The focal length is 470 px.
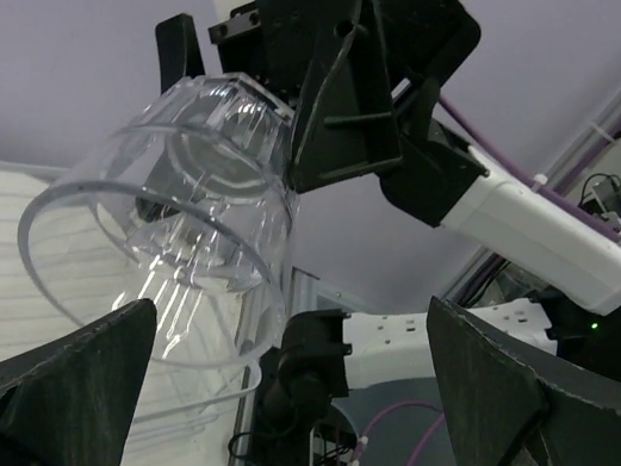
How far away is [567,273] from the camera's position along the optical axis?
36.8 cm

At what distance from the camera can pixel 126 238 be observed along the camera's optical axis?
162 millimetres

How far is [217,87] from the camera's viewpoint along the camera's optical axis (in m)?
0.165

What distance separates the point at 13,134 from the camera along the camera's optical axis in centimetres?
66.6

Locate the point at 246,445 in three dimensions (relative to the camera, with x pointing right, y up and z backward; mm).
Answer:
(-67, -221, -472)

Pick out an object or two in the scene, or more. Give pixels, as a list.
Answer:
- cup [168,246]

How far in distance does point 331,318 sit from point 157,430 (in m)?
0.206

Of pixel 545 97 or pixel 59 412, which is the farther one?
pixel 545 97

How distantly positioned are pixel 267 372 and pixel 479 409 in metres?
0.472

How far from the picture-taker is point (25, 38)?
1.980ft

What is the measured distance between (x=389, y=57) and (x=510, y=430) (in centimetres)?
25.4

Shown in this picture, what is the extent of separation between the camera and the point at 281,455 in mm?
471

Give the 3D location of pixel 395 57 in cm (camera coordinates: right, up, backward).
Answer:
(5.3, 10.9, -29.5)

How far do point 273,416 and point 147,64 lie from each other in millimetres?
469

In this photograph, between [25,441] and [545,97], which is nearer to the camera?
[25,441]

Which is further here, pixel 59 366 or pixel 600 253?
pixel 600 253

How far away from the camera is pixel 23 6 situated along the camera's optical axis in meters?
0.584

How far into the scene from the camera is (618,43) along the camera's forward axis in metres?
0.580
